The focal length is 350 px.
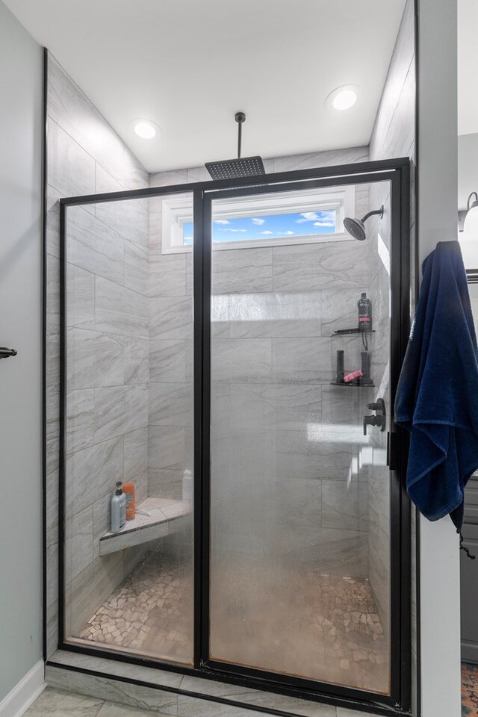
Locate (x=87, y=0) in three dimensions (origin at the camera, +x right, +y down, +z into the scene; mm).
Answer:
(-543, -1285, 1271)

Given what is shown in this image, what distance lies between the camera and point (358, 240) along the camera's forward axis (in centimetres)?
135

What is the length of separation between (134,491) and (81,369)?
0.60 metres

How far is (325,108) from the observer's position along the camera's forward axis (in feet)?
5.88

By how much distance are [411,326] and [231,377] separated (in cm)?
68

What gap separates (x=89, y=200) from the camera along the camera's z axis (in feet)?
5.08

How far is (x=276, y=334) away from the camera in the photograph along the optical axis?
1.38 meters

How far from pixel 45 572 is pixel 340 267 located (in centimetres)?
170

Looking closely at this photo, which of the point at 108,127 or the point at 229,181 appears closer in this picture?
the point at 229,181

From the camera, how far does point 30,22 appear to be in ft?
4.45

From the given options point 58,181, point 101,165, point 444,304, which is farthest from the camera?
point 101,165

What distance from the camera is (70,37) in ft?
4.66

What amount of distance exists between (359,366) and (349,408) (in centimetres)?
17

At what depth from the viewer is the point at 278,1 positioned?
1282 millimetres

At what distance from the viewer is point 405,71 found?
1.30m

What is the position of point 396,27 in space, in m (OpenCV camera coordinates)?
(0.61, -1.27, 1.36)

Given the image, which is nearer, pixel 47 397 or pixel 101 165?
pixel 47 397

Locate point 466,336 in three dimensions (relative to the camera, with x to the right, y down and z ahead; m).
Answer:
(0.68, -0.07, 1.05)

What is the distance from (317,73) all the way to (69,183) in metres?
1.22

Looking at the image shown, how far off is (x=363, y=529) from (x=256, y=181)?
54.1 inches

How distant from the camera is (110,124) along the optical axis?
192 cm

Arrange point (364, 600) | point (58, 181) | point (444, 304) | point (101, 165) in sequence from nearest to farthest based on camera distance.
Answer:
point (444, 304) < point (364, 600) < point (58, 181) < point (101, 165)

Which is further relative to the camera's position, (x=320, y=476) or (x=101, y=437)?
(x=101, y=437)
